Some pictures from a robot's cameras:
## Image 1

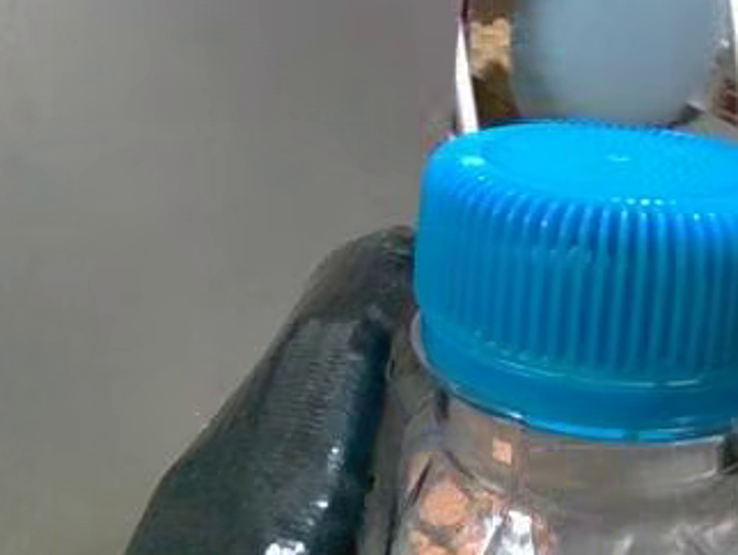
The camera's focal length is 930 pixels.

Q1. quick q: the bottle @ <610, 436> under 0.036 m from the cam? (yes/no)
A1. No.

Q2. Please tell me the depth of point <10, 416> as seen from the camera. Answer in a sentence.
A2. The z-distance from the camera to point <10, 416> is 0.614 m.

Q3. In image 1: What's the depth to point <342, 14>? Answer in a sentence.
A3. The depth of point <342, 14> is 0.594 m.

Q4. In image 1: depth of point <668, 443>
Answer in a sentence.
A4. Measured from the camera, point <668, 443> is 0.064 m away.

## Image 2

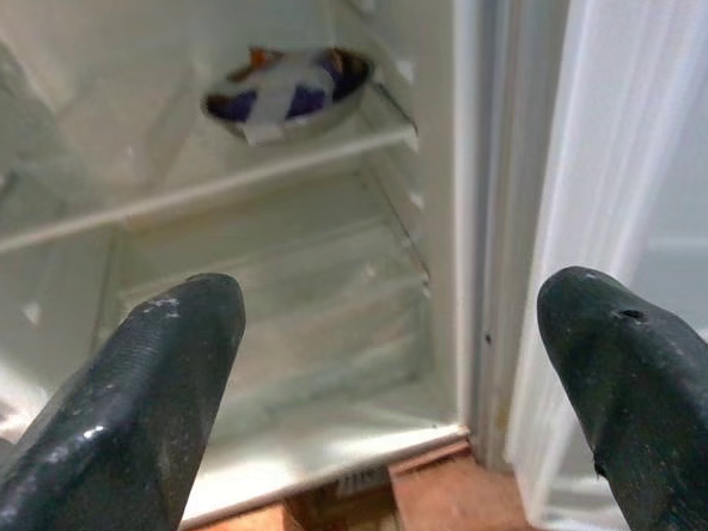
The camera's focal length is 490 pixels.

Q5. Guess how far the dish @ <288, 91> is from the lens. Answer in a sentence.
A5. From the viewpoint of this photo, the dish @ <288, 91> is 0.444 m away.

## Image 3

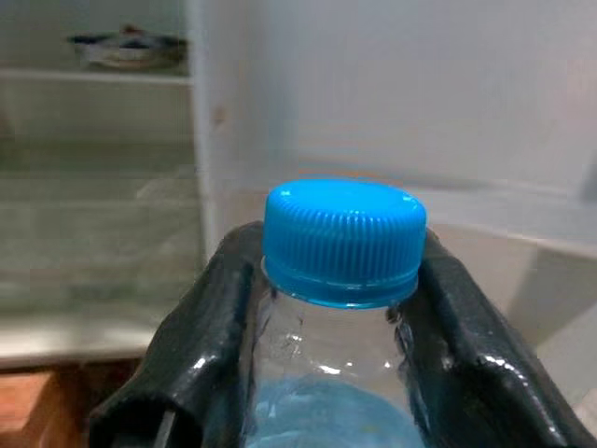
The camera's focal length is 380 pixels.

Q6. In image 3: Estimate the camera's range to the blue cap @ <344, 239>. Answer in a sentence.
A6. The blue cap @ <344, 239> sits 0.061 m from the camera.

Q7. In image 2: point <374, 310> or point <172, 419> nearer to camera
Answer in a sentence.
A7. Of point <374, 310> and point <172, 419>, the one in front from the camera's view is point <172, 419>.

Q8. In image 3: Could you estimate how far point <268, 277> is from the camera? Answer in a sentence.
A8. Along the camera's viewing axis, point <268, 277> is 0.071 m out.

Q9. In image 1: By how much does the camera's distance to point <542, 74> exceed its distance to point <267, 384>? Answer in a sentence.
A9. Point <542, 74> sits deeper in the scene than point <267, 384>, by 0.947 m.

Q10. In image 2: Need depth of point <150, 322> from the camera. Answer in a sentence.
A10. The distance between the camera and point <150, 322> comes out to 0.073 m.

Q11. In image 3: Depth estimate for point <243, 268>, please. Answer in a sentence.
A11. The camera sees point <243, 268> at a depth of 0.070 m.

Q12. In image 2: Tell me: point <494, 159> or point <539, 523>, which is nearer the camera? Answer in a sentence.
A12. From the camera's viewpoint, the closer of point <494, 159> and point <539, 523> is point <494, 159>.

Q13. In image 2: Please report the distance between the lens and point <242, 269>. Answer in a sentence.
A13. The depth of point <242, 269> is 0.653 m.

